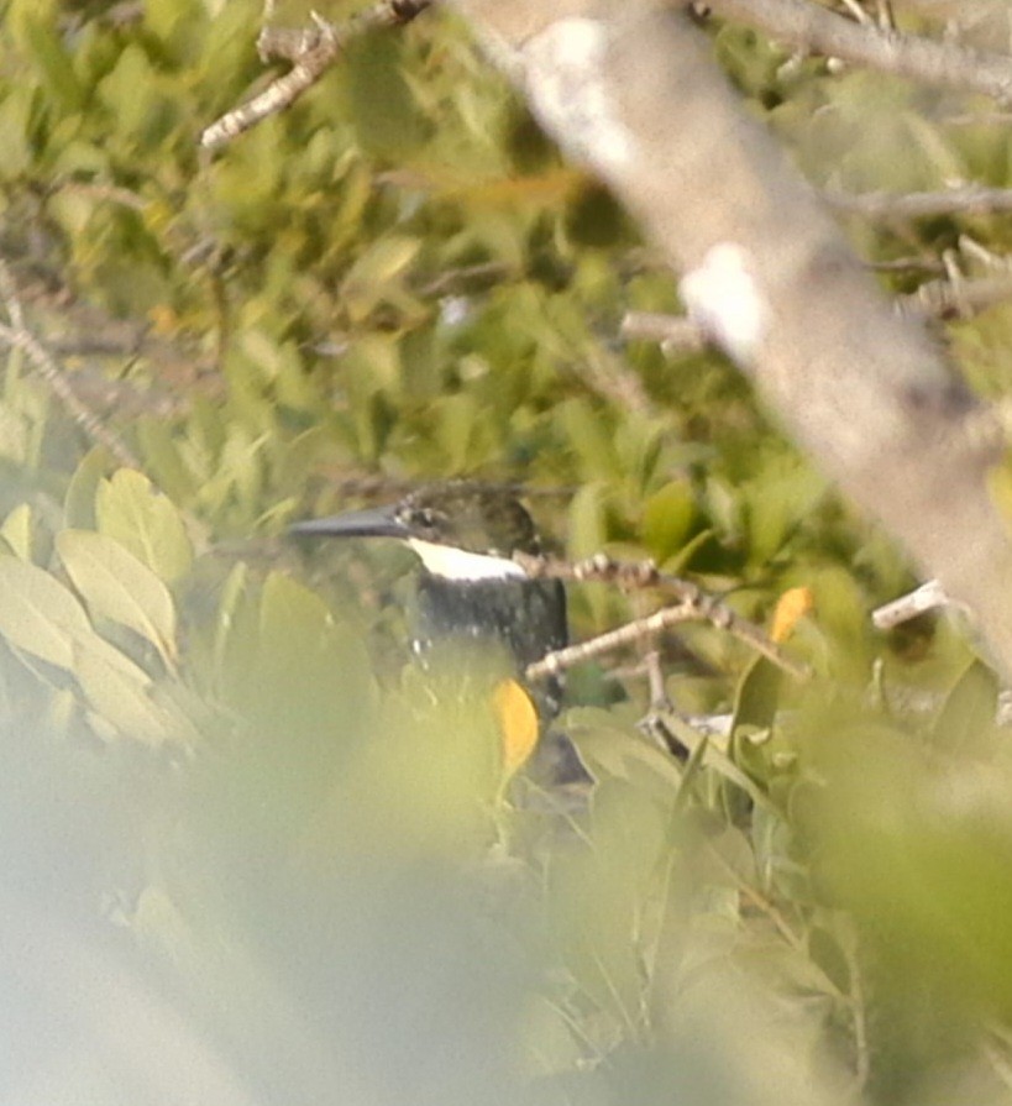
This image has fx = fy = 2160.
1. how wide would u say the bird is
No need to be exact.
roughly 60 millimetres
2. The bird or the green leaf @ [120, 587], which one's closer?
the green leaf
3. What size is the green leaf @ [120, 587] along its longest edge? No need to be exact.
roughly 50 millimetres
